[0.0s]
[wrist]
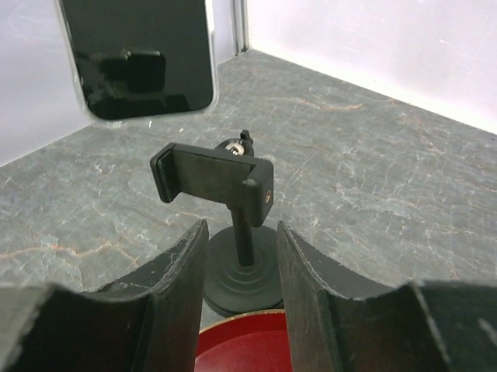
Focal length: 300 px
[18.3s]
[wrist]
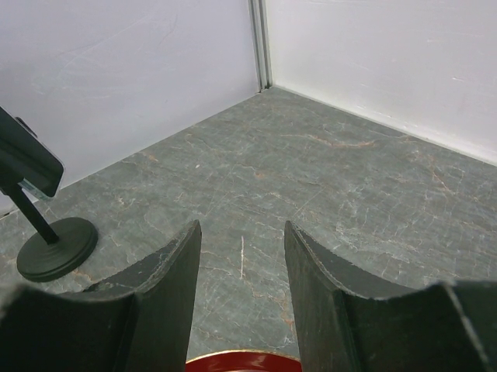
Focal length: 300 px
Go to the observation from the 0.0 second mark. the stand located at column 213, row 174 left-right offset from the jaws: left by 2cm
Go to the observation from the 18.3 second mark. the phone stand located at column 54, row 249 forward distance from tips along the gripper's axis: 13cm
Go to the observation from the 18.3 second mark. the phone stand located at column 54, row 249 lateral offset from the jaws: left by 28cm
